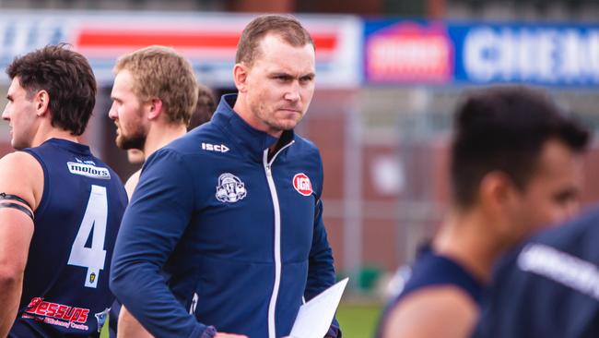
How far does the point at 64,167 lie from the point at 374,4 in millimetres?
39604

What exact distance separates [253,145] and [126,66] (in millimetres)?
1352

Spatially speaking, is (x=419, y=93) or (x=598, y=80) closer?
(x=598, y=80)

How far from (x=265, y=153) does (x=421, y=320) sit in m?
4.00

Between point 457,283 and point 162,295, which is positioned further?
point 162,295

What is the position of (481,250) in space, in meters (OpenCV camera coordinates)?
(0.37, 0.17, 4.87)

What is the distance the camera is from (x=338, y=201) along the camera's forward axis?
1711 inches

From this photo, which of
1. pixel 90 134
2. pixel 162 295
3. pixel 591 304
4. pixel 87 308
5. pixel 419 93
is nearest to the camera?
pixel 591 304

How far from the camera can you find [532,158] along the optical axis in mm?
4633

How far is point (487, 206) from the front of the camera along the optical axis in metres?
4.78

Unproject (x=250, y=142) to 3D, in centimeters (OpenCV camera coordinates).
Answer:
(-17, -9, 845)

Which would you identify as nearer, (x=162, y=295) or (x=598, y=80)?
(x=162, y=295)

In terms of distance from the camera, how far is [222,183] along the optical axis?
27.0 ft

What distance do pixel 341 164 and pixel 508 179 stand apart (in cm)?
3928

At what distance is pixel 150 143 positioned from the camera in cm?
960

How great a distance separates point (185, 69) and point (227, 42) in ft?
89.5

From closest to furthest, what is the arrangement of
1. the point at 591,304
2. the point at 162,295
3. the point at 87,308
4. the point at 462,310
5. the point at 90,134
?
the point at 591,304
the point at 462,310
the point at 162,295
the point at 87,308
the point at 90,134

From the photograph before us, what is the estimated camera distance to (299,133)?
128 feet

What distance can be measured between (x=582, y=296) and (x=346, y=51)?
3313cm

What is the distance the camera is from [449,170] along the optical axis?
511 centimetres

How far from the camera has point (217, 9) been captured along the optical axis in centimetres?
4937

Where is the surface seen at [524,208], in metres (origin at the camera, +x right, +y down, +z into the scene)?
(0.45, 0.08, 4.74)

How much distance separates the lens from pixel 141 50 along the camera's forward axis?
9.61 meters
